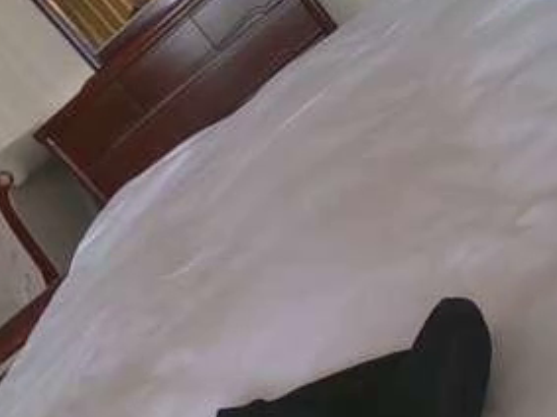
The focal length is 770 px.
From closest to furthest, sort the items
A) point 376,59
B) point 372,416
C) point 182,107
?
point 372,416 < point 376,59 < point 182,107

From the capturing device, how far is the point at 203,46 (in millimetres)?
2839

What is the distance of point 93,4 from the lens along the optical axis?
320.5cm

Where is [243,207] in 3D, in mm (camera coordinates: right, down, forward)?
(-33, 1, 763)

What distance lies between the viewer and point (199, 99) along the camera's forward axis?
2.90 metres

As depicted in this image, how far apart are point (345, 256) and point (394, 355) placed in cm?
14.5

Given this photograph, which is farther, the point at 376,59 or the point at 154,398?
the point at 376,59

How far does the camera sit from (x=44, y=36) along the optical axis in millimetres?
3273

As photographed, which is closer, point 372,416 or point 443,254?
point 372,416

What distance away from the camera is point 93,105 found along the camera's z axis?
2.92 metres

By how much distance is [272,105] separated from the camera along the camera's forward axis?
45.58 inches

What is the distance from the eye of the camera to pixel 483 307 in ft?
1.15

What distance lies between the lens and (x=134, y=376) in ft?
1.90

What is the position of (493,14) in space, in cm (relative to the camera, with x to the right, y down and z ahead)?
(18.5, -16.5, 67.4)

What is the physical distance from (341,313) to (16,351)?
4.476 feet

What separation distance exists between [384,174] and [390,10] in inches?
24.82

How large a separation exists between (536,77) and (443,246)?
0.16 meters

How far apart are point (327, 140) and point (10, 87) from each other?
286.0 centimetres

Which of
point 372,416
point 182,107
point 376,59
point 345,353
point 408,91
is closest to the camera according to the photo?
point 372,416

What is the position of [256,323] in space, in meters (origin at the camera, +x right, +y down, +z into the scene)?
(-0.014, 0.076, 0.507)

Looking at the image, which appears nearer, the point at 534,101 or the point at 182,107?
the point at 534,101

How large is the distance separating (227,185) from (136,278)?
0.15 metres

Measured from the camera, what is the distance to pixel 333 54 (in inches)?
45.29
